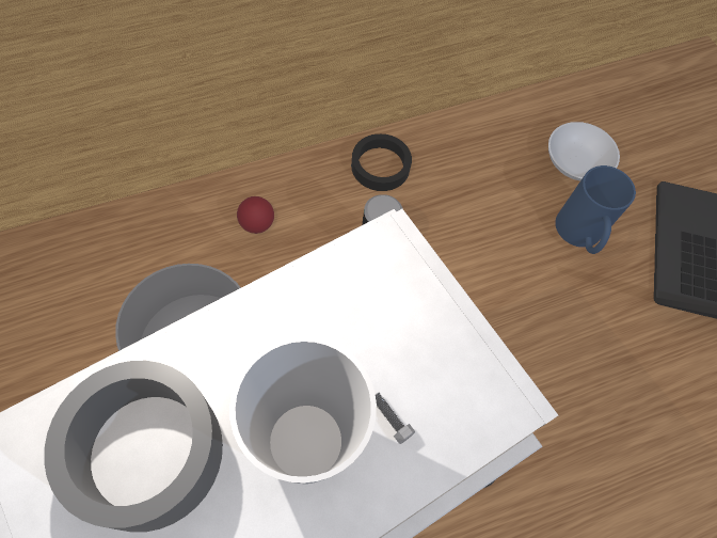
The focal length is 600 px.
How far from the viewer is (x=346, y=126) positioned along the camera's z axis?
213.7 cm

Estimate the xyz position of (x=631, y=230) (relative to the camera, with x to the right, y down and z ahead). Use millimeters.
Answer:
(439, -63, 984)

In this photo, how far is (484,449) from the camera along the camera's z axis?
0.423m

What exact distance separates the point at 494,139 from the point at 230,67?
1465mm

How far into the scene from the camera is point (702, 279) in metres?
0.937

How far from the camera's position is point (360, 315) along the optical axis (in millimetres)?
462

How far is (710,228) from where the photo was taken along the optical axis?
98.0 cm

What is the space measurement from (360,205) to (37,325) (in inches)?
19.97

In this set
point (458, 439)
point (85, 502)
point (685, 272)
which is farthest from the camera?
point (685, 272)

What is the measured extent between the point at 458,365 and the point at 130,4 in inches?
93.80

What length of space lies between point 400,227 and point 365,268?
48 mm

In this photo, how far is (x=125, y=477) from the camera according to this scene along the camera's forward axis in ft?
1.310

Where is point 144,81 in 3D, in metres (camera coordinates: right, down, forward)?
(-0.773, -0.677, 2.169)

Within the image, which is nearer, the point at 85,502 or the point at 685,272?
the point at 85,502

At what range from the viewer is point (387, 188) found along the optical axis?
3.218 ft

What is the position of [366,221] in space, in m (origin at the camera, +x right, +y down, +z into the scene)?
(0.011, -0.064, 0.815)

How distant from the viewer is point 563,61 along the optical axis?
2.342 meters

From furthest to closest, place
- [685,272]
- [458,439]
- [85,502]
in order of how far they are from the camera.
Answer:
[685,272], [458,439], [85,502]

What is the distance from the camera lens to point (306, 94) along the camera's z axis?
86.21 inches

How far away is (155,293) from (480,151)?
1.902 ft

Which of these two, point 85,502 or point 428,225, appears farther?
point 428,225

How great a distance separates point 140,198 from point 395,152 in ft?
1.383

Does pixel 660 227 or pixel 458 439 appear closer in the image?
pixel 458 439
